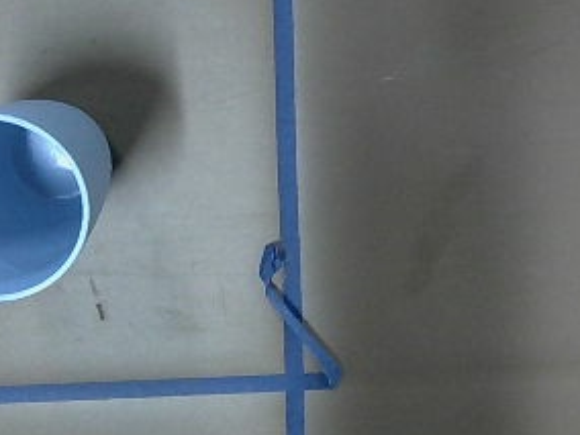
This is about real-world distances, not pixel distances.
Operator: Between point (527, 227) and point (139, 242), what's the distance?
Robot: 20.5 centimeters.
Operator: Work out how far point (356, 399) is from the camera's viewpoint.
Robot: 52.8 centimeters.
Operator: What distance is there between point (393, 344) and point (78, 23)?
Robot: 23.6 centimeters.
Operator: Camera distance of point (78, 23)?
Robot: 47.3 centimeters.
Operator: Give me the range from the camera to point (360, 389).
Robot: 52.7 centimeters.
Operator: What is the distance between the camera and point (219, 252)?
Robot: 50.6 centimeters.
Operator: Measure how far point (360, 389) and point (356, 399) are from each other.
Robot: 0.6 centimeters.
